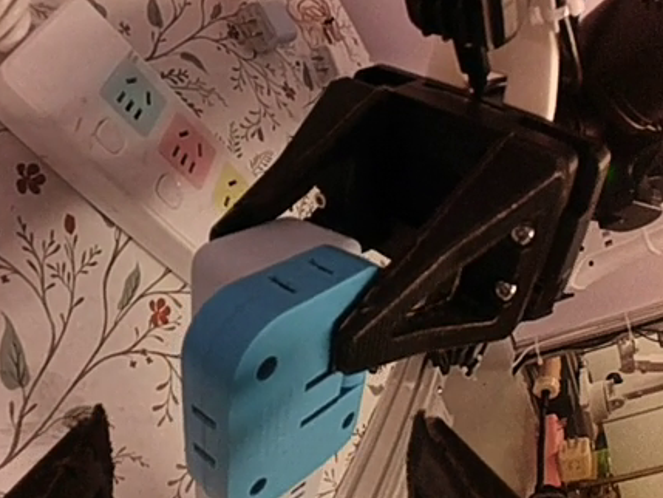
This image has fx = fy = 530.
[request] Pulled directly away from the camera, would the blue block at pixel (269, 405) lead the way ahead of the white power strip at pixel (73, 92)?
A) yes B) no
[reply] B
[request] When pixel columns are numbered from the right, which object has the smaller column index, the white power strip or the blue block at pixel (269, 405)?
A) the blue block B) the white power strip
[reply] A
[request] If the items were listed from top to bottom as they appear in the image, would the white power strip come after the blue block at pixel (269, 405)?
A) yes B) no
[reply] B
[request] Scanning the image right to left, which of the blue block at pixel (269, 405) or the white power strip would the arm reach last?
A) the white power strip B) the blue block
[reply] A
